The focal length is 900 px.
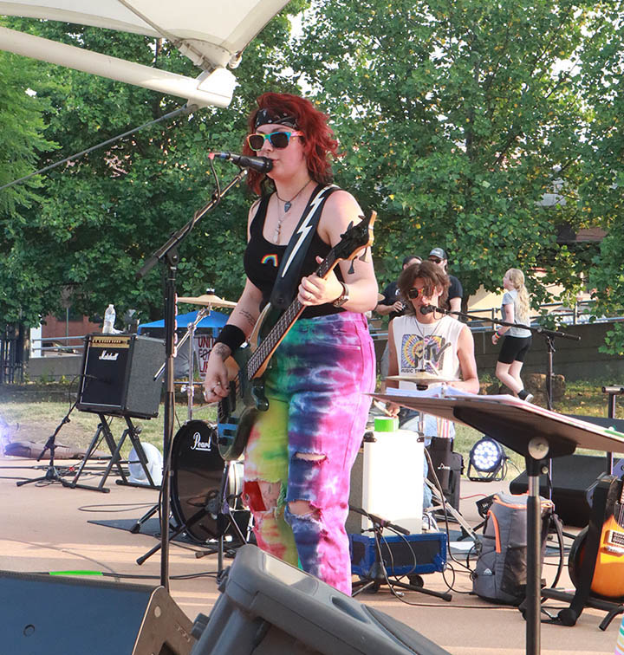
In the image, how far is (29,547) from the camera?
5.59 m

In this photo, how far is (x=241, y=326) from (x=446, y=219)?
1692 centimetres

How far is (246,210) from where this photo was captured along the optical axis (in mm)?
21109

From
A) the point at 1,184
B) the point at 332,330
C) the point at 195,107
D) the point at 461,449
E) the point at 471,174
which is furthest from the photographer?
the point at 471,174

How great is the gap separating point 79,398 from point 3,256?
14734mm

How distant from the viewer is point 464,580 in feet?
16.9

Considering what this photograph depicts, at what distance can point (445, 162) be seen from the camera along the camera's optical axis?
18828mm

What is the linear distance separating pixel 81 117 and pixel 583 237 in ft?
43.5

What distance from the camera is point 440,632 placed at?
155 inches

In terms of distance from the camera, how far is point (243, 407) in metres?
2.87

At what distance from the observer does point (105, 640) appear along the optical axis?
1.86 m

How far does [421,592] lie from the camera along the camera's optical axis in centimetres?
472

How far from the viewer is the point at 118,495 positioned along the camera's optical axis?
26.2 ft

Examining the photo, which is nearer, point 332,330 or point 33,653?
point 33,653

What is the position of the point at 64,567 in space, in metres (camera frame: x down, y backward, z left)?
(1.35, -5.05, 1.39)

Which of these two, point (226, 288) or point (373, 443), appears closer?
point (373, 443)

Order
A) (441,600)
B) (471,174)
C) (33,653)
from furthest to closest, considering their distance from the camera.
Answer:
(471,174)
(441,600)
(33,653)

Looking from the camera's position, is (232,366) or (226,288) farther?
(226,288)

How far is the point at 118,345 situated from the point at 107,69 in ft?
10.8

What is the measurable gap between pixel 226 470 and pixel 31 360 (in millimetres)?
27769

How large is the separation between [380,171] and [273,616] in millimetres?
19991

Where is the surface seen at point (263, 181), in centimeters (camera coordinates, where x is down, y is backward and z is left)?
(-53, -325, 17)

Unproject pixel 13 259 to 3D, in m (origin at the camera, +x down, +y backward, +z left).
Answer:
(-1.60, -21.16, 7.04)
